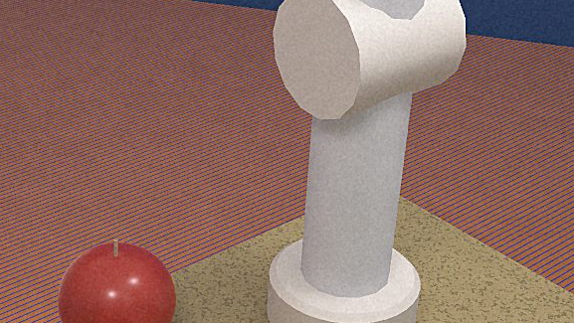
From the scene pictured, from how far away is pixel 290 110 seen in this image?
2.580m

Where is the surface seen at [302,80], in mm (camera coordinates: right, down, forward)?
(8, -42, 579)

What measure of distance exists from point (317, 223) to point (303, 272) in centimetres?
4.2

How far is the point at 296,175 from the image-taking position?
2324 millimetres

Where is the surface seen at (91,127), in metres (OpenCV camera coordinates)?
(-0.436, -0.075, 2.454)

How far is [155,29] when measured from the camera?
2.950 meters

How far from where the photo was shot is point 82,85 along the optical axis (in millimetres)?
2633

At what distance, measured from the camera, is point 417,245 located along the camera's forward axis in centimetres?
75.2

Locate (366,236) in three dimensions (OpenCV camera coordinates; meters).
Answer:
(0.044, 0.041, 0.617)

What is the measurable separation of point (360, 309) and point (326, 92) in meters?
0.136

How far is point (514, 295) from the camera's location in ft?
2.325

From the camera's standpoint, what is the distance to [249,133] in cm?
247.1

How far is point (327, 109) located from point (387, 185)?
0.064 metres

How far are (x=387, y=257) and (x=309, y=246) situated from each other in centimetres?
4.5

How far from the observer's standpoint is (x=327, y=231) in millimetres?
620

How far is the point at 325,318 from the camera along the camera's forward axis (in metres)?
0.625
